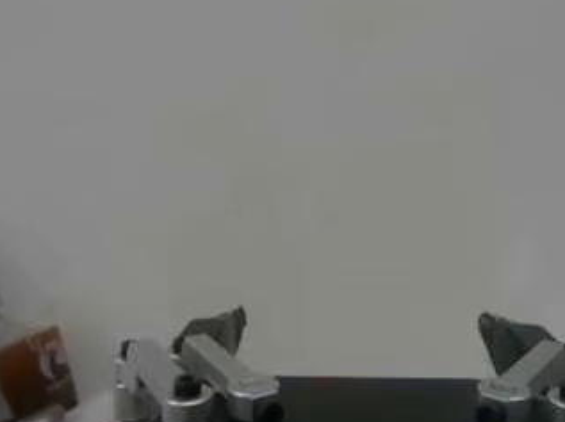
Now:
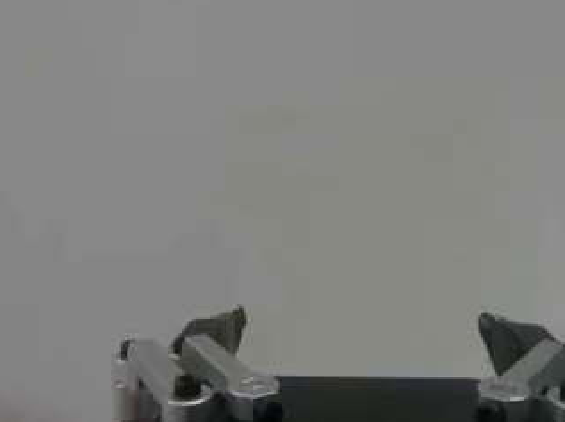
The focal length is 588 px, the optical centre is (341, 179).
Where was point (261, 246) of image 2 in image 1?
[325, 218]
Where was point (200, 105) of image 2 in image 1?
[303, 64]
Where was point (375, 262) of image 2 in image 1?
[432, 265]
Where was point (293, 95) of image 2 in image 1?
[397, 78]
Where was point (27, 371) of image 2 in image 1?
[75, 270]
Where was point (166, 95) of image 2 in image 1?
[273, 45]
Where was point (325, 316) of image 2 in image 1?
[368, 302]
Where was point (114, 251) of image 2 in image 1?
[184, 183]
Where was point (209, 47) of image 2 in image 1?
[328, 8]
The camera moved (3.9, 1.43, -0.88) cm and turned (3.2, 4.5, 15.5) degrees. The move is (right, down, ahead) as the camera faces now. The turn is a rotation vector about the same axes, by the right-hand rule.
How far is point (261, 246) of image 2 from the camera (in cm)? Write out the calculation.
Same point in image 1: (325, 218)
Lens distortion: small
With the camera's turn undone = (325, 218) rotated by (-3.2, -4.5, -15.5) degrees = (295, 260)
Disparity in x = 295 - 261 = 34 px
Pixels from centre = 295 - 341 = -46 px
Depth = (focal length * move right - pixels from centre * move ahead) / disparity = (588 * 3.9 - (-46) * (-0.88)) / 34 = (2293.2 - 40.48) / 34 = 2252.72 / 34 = 66.3 cm
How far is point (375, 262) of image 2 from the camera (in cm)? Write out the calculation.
Same point in image 1: (432, 265)
Lens distortion: small
With the camera's turn undone = (432, 265) rotated by (-3.2, -4.5, -15.5) degrees = (410, 276)
Disparity in x = 410 - 375 = 35 px
Pixels from centre = 410 - 341 = 69 px
Depth = (focal length * move right - pixels from centre * move ahead) / disparity = (588 * 3.9 - 69 * (-0.88)) / 35 = (2293.2 - (-60.72)) / 35 = 2353.92 / 35 = 67.3 cm
